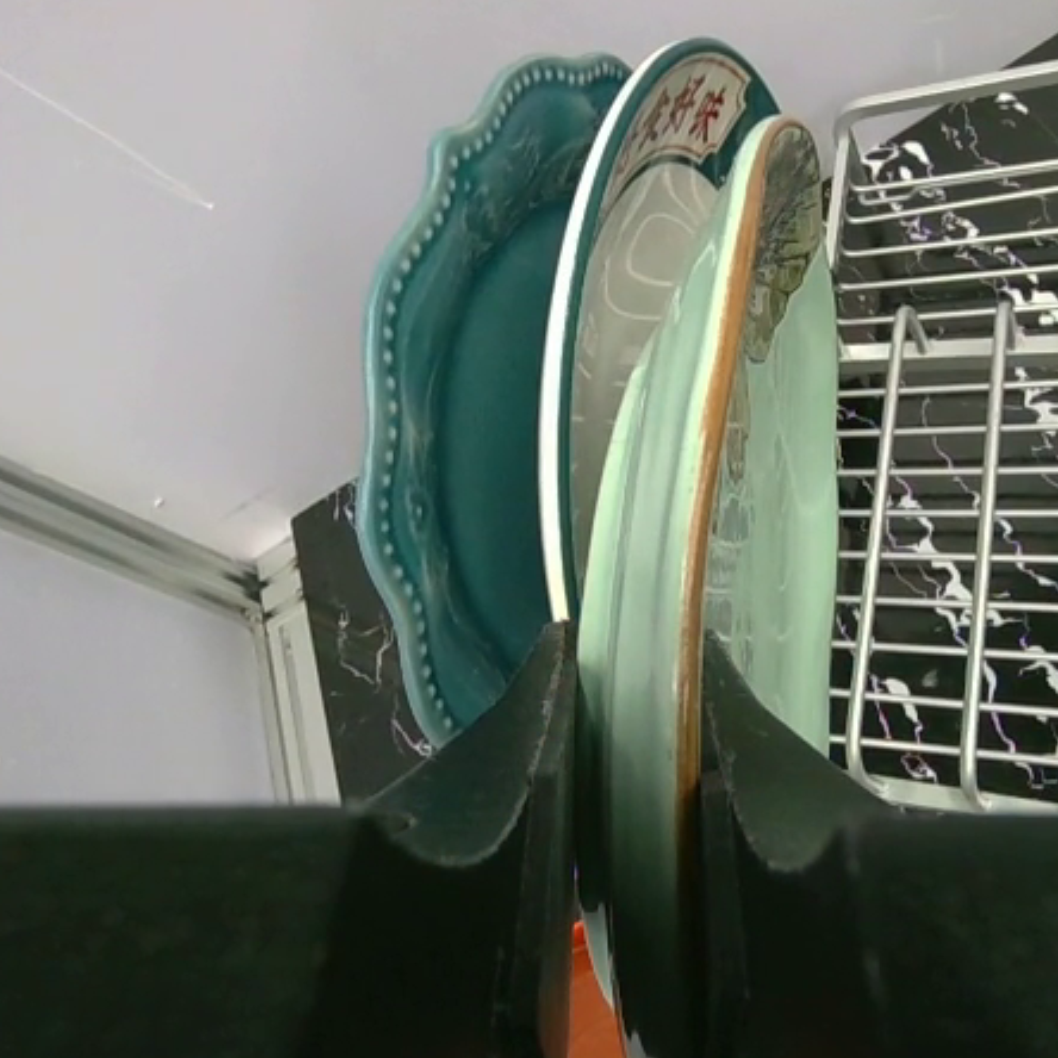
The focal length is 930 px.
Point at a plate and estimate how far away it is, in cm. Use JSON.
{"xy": [446, 520], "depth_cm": 19.9}
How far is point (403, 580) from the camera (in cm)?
18.6
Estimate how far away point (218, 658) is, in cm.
69.2
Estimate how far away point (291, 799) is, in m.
0.64
